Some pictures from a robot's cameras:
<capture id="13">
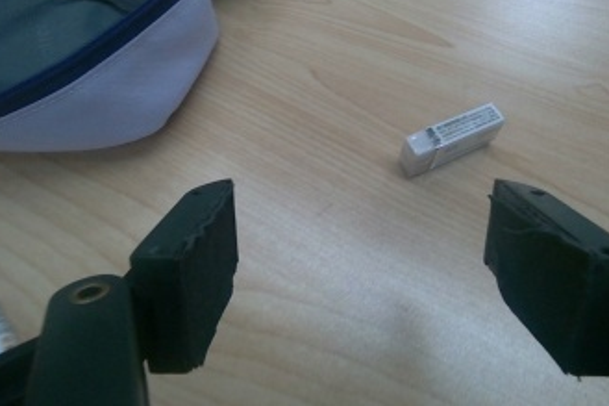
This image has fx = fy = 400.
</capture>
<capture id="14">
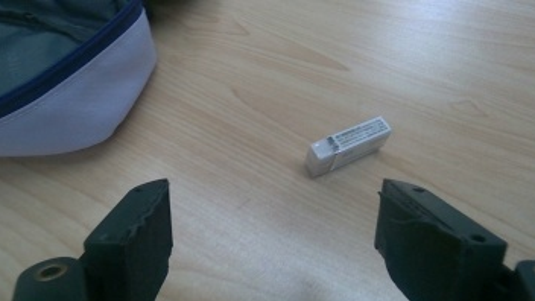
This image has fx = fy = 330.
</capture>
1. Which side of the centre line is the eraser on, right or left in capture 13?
right
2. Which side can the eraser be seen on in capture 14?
right
